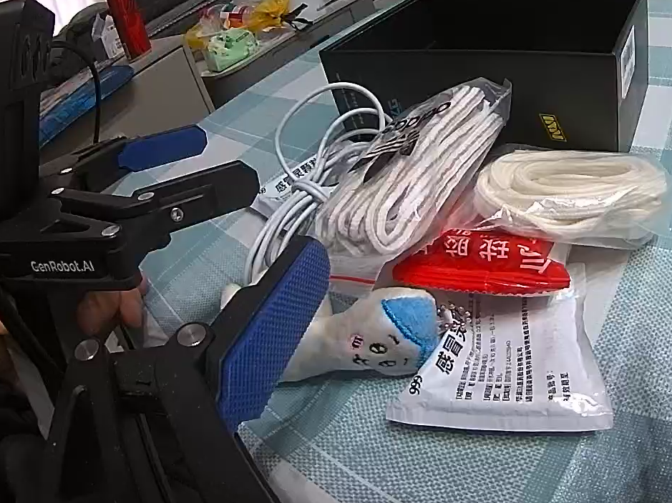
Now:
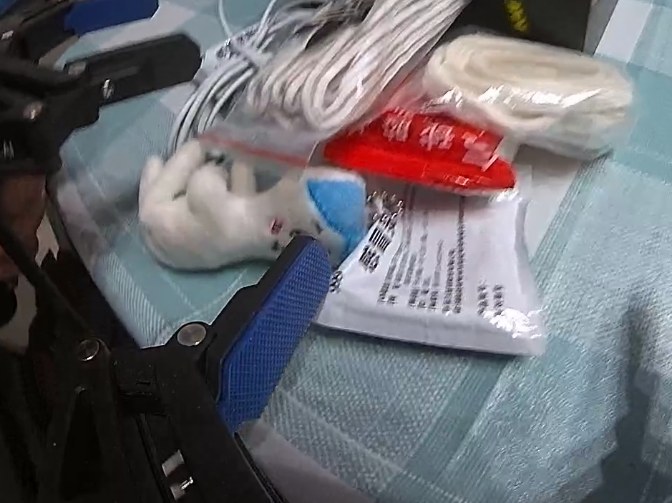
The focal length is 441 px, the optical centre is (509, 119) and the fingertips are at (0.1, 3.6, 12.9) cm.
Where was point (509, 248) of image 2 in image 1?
[572, 340]
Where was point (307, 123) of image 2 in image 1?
[373, 249]
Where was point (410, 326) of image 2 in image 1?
[486, 417]
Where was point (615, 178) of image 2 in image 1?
[662, 262]
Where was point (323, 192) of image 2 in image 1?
[397, 309]
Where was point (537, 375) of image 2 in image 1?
[608, 448]
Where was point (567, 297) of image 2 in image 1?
[631, 375]
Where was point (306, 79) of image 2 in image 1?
[368, 209]
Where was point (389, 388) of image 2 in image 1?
[472, 474]
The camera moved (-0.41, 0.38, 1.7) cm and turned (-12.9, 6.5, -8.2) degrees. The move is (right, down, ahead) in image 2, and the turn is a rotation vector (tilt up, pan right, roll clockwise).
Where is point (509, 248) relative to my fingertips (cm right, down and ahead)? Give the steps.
Same point in image 1: (572, 340)
Lens distortion: too large to triangulate
Estimated depth ≈ 14.0 cm
Right of the camera ≈ 0.0 cm
Down from the camera ≈ 4.3 cm
Offset = (right, down, depth) − fingertips = (0.0, 4.3, 14.0) − (0.1, 3.6, 12.9) = (-0.1, 0.7, 1.1) cm
Between the fingers? maybe
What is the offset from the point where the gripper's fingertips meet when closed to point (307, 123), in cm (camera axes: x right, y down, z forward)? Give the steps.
Same point in image 1: (373, 249)
Lens distortion: too large to triangulate
Estimated depth ≈ 12.9 cm
Right of the camera ≈ -6.4 cm
Down from the camera ≈ 0.2 cm
Offset = (right, down, depth) − fingertips = (-6.4, 0.2, 12.9) − (0.1, 3.6, 12.9) = (-6.5, -3.4, 0.0) cm
Between the fingers? no
